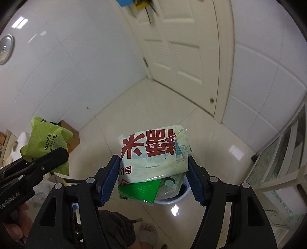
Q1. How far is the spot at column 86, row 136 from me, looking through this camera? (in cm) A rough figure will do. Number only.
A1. 111

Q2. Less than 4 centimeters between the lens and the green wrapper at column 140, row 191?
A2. no

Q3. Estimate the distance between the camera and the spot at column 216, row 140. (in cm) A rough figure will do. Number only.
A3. 70

